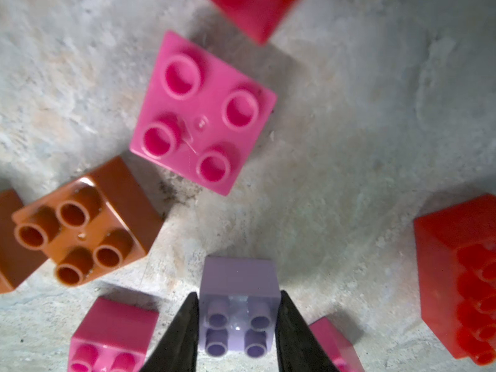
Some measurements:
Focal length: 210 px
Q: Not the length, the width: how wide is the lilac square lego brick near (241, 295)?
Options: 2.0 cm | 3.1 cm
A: 3.1 cm
